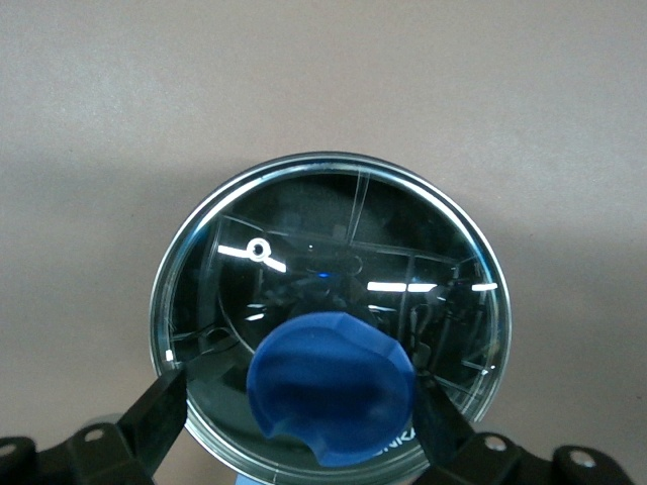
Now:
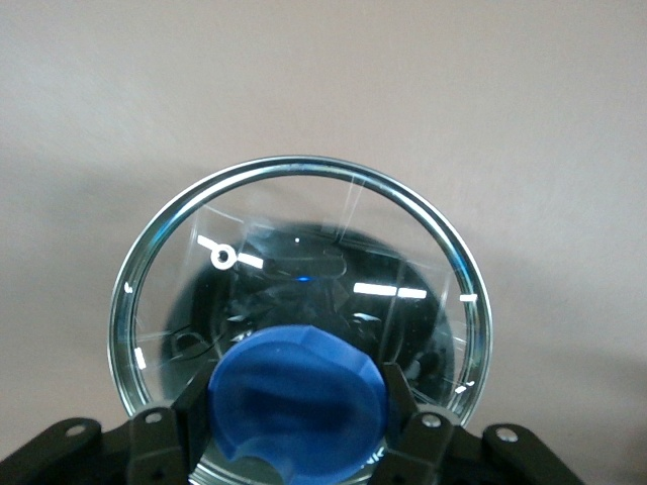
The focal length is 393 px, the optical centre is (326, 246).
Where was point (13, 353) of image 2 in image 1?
[14, 333]
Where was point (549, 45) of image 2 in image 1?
out of view
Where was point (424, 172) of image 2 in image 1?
[451, 98]
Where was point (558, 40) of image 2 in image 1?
out of view
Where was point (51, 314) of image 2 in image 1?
[47, 290]
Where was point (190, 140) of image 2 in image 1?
[177, 83]
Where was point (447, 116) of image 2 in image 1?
[476, 27]
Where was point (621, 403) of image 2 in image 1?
out of view
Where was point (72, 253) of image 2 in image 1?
[62, 221]
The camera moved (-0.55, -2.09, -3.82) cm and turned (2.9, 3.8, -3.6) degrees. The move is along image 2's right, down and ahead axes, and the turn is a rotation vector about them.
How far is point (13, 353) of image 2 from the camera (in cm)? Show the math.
Same point in image 1: (14, 333)
Lens distortion: small
Without the rotation = (14, 333) rotated by (-2.9, -3.8, 3.6) degrees = (-41, 338)
Parallax in x = -41 − 13 = -54 px
Pixels from centre = -41 − 326 = -367 px
Depth = (focal length × move right − pixels from centre × move ahead) ÷ parallax = (393 × (-0.55) − (-367) × (-3.82)) ÷ (-54) = (-216.15 − 1401.94) ÷ (-54) = -1618.09 ÷ (-54) = 30.0 cm
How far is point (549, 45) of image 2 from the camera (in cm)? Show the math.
Same point in image 1: out of view, so can't triangulate
Depth by eye ≈ 28.7 cm
